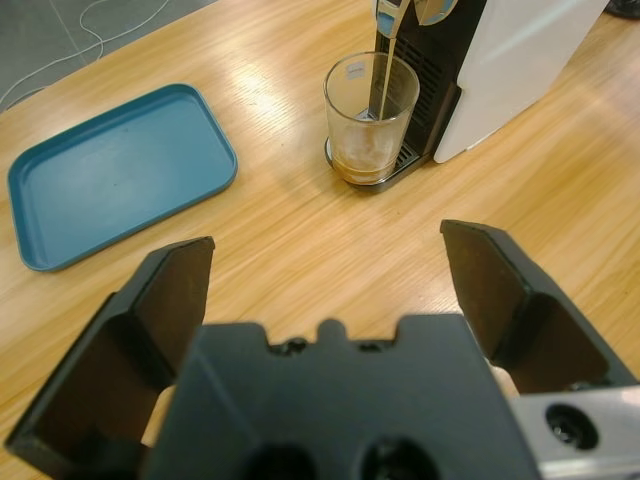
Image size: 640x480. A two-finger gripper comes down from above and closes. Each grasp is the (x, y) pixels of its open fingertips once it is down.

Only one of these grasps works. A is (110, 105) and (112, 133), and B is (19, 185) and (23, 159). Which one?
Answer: A

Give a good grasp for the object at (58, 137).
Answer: [[90, 113], [103, 138]]

